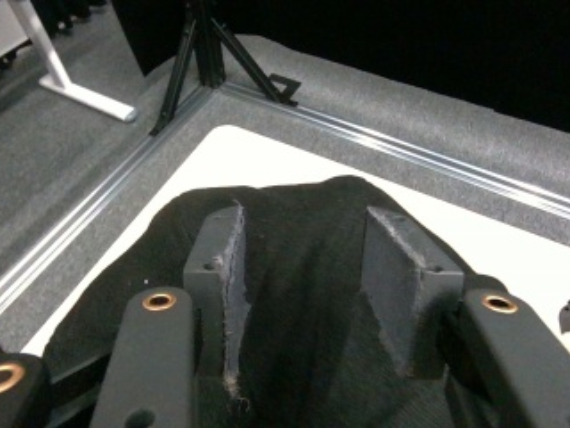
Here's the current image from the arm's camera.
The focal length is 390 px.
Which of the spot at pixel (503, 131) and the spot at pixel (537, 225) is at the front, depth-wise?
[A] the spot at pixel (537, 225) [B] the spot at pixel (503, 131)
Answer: A
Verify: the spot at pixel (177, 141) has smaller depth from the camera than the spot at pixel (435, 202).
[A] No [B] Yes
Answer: A
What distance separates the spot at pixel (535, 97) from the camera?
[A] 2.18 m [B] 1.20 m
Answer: B
